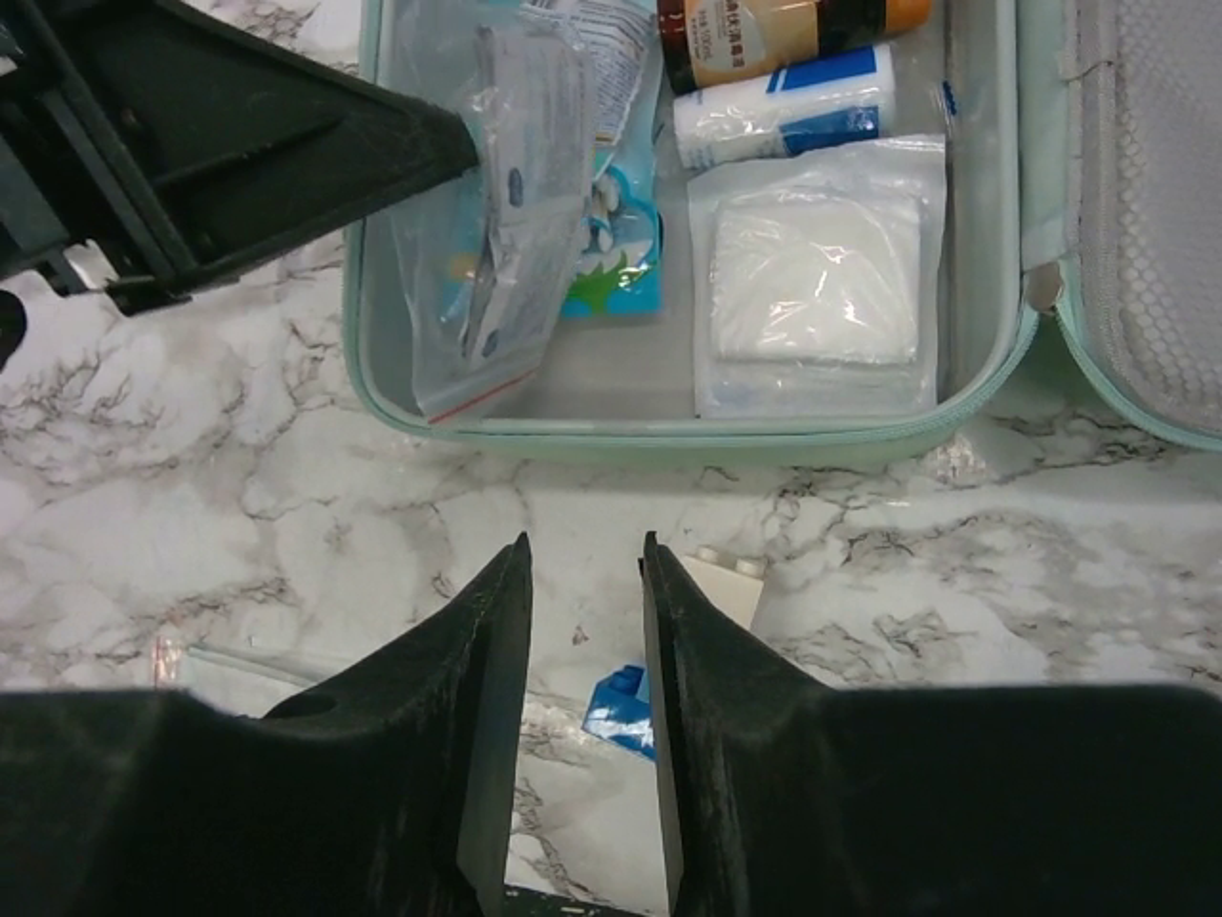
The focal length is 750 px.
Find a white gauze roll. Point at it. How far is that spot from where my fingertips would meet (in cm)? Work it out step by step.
Where the fingertips would meet: at (585, 561), depth ≈ 14.9 cm
White gauze roll: at (825, 104), depth ≈ 27.9 cm
Ahead = object depth − fingertip depth = 27.9 − 14.9 = 13.0 cm
Right of the fingertips ≈ 8.5 cm
Down from the fingertips ≈ -15.4 cm
Straight-line distance = √(ahead² + right² + down²) = √(13.0² + 8.5² + (-15.4)²) = 21.9 cm
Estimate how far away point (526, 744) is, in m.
0.323
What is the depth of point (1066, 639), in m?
0.270
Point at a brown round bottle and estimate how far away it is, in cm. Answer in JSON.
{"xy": [715, 39], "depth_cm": 28.4}
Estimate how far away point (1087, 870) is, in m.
0.029
